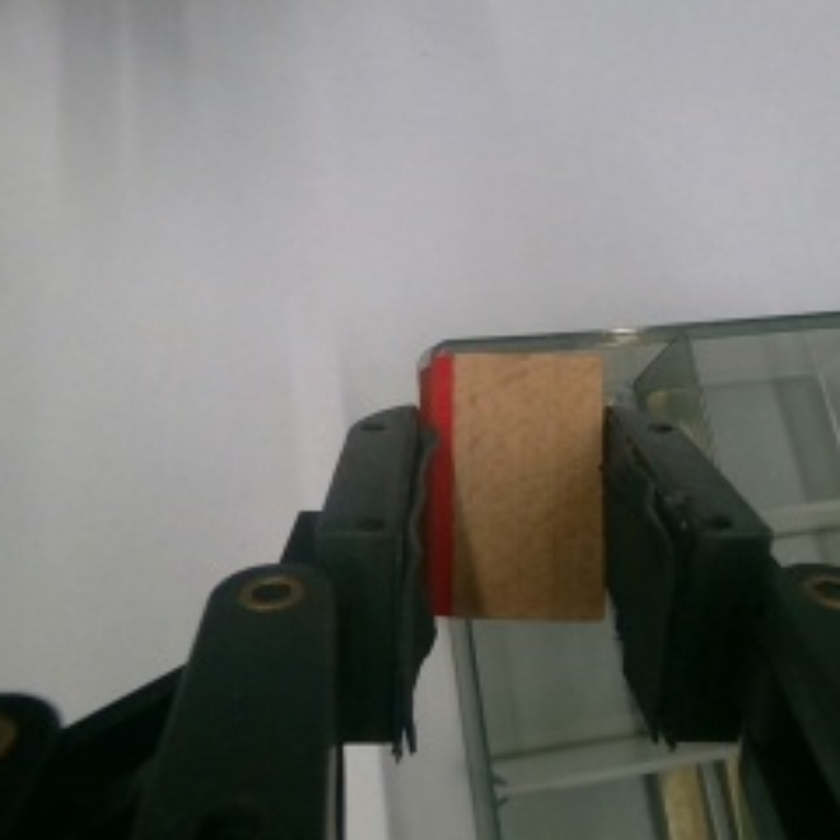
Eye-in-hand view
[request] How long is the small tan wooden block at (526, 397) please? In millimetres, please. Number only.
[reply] 30
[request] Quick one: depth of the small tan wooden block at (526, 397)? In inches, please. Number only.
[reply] 3.4
